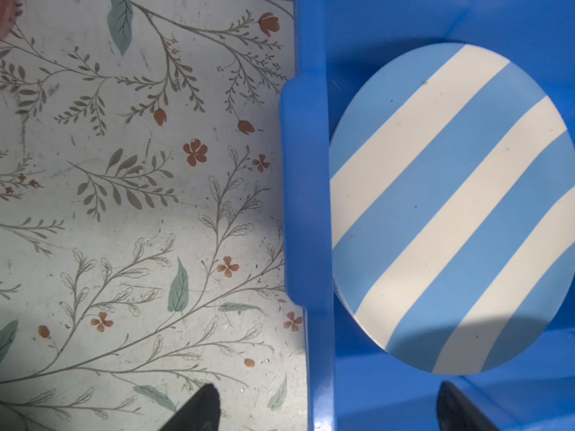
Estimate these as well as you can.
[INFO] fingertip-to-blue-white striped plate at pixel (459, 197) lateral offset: 94 millimeters to the right
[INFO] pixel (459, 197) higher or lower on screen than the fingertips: higher
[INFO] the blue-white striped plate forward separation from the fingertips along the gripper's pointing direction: 118 millimeters
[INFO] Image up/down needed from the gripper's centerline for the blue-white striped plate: up
